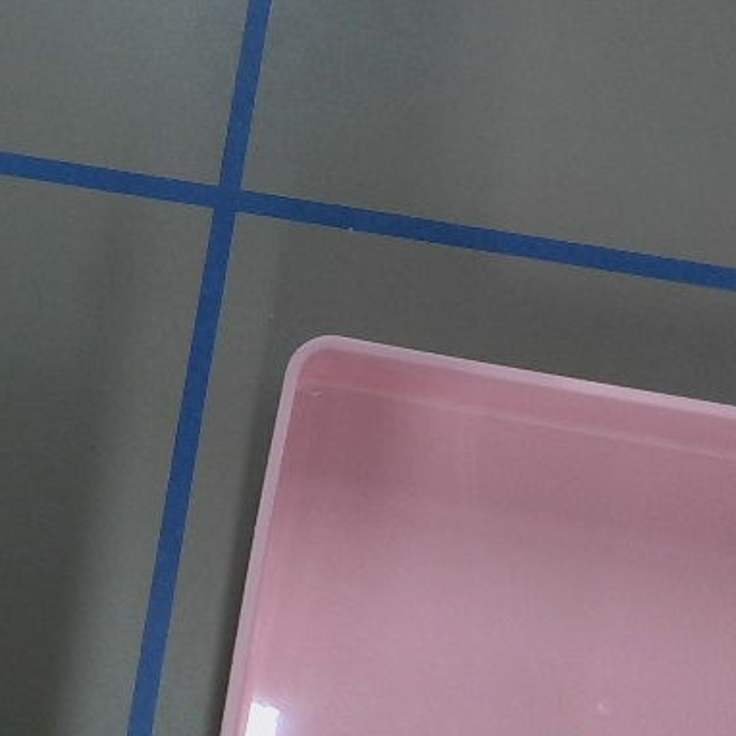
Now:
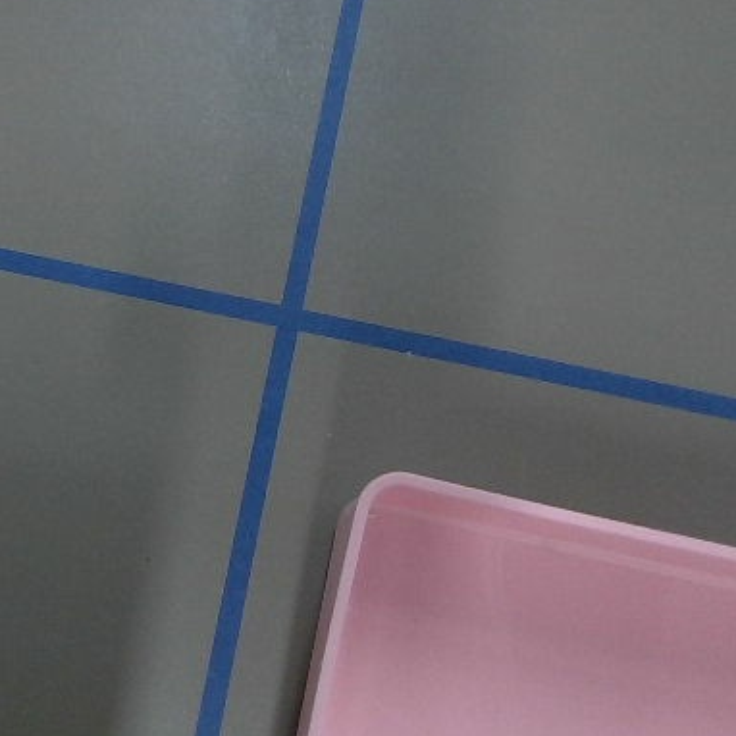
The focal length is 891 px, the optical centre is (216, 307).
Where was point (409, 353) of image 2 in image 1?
[350, 229]
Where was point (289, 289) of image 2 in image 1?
[226, 169]
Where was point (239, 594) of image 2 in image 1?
[185, 478]
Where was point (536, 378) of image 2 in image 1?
[480, 249]
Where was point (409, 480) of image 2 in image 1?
[342, 344]
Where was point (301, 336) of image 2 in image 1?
[239, 216]
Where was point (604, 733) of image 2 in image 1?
[551, 594]
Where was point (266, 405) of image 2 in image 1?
[206, 289]
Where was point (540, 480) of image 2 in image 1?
[485, 351]
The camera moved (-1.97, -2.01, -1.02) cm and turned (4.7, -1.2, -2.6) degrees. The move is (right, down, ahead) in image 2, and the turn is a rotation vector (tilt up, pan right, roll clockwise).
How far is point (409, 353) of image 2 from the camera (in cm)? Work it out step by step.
In image 1: (350, 229)
Lens distortion: small
With the camera's turn undone = (350, 229) rotated by (-4.7, 1.2, 2.6) degrees = (370, 309)
Shift in y = 309 − 353 = -44 px
Pixels from centre = 309 − 307 = 2 px
Depth = (focal length × move down − pixels from centre × move ahead) ÷ shift = (891 × (-2.01) − 2 × (-1.02)) ÷ (-44) = (-1790.91 − (-2.04)) ÷ (-44) = -1788.87 ÷ (-44) = 40.7 cm
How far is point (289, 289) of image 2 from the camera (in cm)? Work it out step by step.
In image 1: (226, 169)
Lens distortion: small
With the camera's turn undone = (226, 169) rotated by (-4.7, 1.2, 2.6) degrees = (249, 244)
Shift in y = 244 − 289 = -45 px
Pixels from centre = 244 − 307 = -63 px
Depth = (focal length × move down − pixels from centre × move ahead) ÷ shift = (891 × (-2.01) − (-63) × (-1.02)) ÷ (-45) = (-1790.91 − 64.26) ÷ (-45) = -1855.17 ÷ (-45) = 41.2 cm
